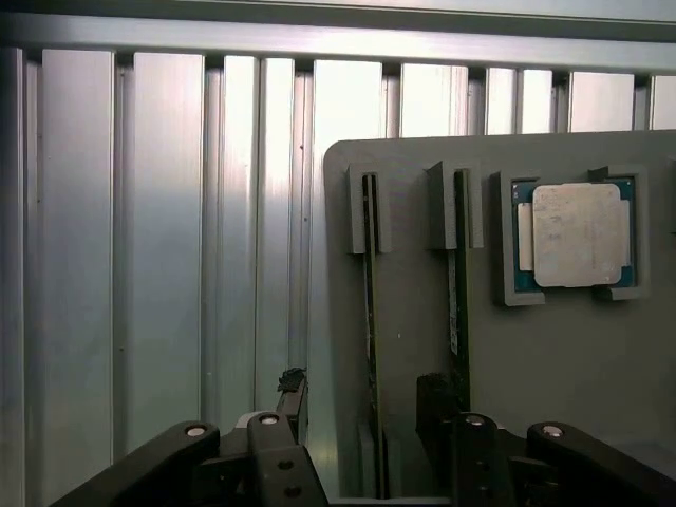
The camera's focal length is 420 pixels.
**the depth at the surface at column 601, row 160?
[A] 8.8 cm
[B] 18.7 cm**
B

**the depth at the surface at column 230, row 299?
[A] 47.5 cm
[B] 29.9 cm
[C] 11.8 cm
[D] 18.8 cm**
D

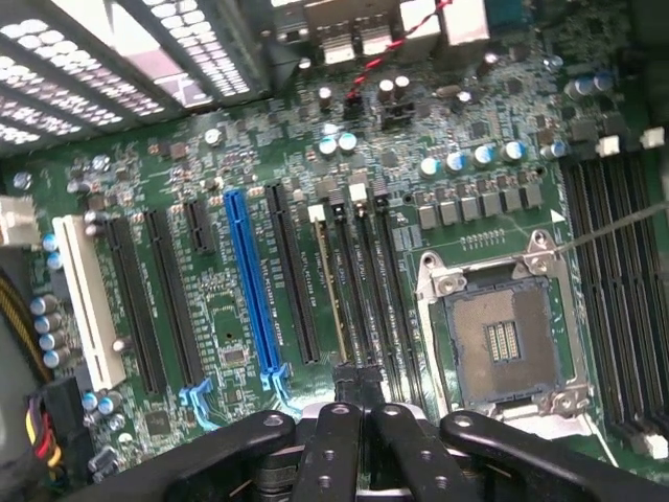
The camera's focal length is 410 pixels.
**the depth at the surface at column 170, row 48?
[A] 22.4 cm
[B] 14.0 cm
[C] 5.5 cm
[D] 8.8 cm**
B

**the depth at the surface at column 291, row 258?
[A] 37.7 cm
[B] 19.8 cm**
B

